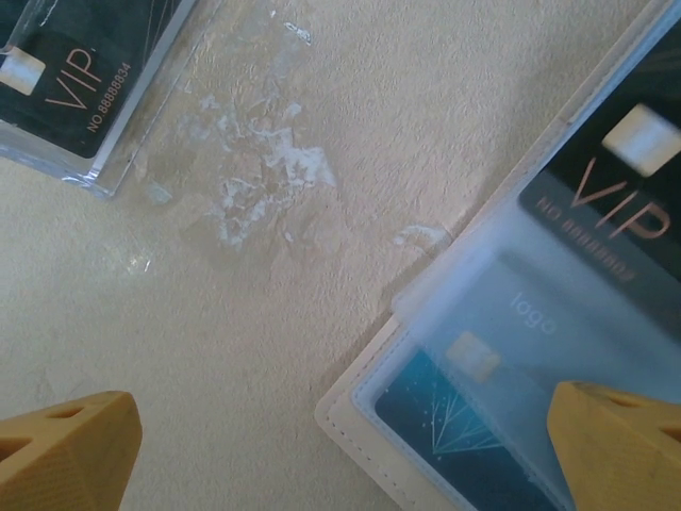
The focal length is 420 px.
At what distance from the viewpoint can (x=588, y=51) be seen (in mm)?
107

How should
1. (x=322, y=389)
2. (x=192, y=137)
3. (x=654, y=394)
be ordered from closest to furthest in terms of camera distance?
1. (x=654, y=394)
2. (x=322, y=389)
3. (x=192, y=137)

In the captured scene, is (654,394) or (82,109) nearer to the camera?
(654,394)

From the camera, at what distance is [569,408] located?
3.41 inches

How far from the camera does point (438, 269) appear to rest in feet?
0.367

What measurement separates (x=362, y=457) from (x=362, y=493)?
0.033ft

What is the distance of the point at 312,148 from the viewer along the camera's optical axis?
0.417 feet

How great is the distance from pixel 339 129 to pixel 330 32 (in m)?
0.032

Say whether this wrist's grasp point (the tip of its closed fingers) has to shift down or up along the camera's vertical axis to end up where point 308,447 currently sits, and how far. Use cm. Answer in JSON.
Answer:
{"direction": "down", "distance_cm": 2.2}

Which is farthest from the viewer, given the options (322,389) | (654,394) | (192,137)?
(192,137)

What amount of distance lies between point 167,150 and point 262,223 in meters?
0.045

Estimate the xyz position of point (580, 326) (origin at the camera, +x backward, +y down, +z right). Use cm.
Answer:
(-9.8, 1.7, 5.8)

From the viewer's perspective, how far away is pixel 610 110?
99 millimetres

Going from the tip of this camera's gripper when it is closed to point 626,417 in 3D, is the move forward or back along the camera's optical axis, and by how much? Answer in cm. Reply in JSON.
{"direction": "back", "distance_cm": 2.1}

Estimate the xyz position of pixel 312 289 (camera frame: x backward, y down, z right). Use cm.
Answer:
(-12.3, 1.1, -0.7)

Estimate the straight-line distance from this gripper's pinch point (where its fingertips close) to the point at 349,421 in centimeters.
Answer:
2.5

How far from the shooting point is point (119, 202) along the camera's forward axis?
146 millimetres

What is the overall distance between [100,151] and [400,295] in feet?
0.364

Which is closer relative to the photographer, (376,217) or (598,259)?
(598,259)

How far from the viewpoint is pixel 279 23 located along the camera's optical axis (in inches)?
5.28

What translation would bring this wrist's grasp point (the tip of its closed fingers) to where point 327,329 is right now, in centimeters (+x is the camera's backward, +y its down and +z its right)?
(-2.7, -1.2, -0.3)

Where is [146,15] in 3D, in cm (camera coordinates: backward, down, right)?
(-13.0, -7.5, -6.0)

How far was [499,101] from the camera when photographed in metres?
0.112

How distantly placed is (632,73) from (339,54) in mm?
78

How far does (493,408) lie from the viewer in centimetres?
10.2
